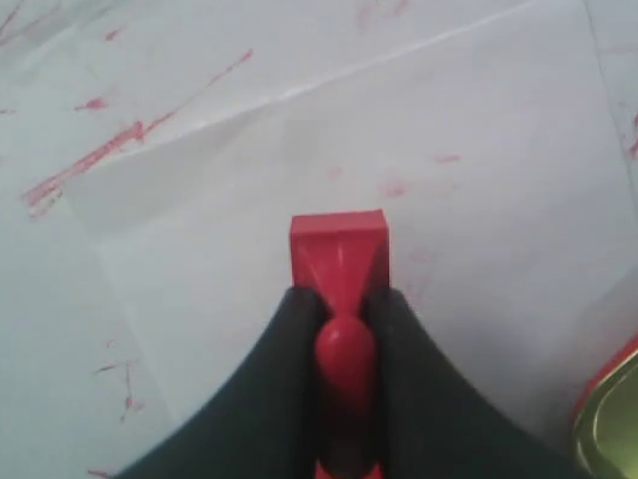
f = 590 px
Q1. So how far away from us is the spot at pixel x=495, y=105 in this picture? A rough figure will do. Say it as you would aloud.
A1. one hundred fifty-three millimetres

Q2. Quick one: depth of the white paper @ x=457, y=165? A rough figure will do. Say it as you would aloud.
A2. one hundred fifty-seven millimetres

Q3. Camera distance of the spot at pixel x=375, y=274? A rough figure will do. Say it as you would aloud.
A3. one hundred thirteen millimetres

